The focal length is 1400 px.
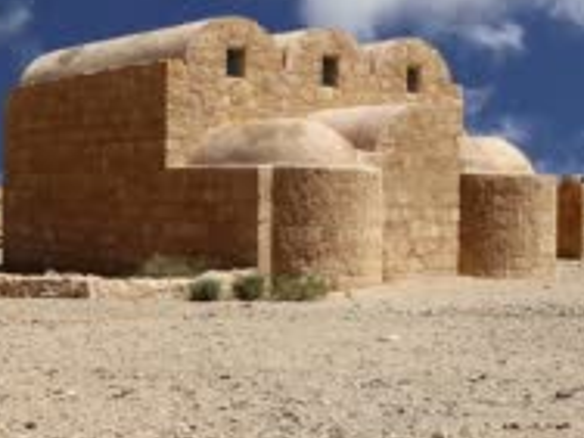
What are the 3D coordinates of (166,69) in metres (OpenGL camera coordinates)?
(-1.70, 2.04, -19.30)

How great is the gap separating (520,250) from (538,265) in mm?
529

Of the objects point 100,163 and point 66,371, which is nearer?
point 66,371

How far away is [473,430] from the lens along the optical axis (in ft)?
24.6

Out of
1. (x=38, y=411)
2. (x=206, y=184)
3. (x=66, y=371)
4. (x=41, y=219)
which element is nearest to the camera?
(x=38, y=411)

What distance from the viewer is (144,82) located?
64.8 feet

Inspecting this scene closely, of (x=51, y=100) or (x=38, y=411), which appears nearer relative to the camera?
(x=38, y=411)

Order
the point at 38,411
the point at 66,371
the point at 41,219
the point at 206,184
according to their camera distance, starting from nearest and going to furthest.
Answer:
the point at 38,411 → the point at 66,371 → the point at 206,184 → the point at 41,219

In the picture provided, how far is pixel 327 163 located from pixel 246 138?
1334 mm

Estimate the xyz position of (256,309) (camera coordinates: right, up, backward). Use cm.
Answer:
(-35, -91, -1419)

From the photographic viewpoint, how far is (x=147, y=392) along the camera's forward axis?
28.7 feet

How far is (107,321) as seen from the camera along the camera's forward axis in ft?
41.9

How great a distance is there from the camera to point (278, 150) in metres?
18.1

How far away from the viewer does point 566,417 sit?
7829mm

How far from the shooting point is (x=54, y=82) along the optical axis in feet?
72.1

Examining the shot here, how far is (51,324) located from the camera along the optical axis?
494 inches

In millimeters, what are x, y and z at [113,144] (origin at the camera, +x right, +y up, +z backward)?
(-2545, 1072, -20365)

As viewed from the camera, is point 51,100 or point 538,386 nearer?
point 538,386

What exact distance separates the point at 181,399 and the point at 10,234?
1465 centimetres

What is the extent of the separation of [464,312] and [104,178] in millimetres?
7777

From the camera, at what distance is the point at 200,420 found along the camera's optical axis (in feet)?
25.8

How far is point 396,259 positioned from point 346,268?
141cm

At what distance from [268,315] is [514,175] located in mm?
7828
